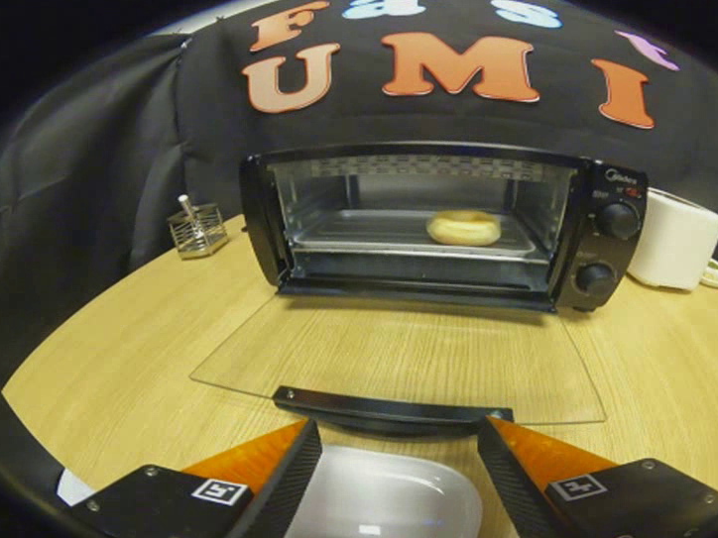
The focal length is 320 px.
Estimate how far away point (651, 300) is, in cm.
37.9
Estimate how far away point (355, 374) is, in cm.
29.2
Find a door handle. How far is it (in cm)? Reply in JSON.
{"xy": [391, 410], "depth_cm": 20.8}
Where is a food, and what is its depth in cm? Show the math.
Pixel: (463, 228)
Edge pixels: (426, 228), (501, 228)
Size in pixels = 501 - 426 = 75 px
Actual size ≈ 8.3 cm
Depth = focal length * actual size / size in pixels = 320 * 8.3 / 75 = 35.4 cm
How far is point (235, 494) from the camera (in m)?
0.07
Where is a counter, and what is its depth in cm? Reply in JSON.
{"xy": [131, 380], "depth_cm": 27.0}
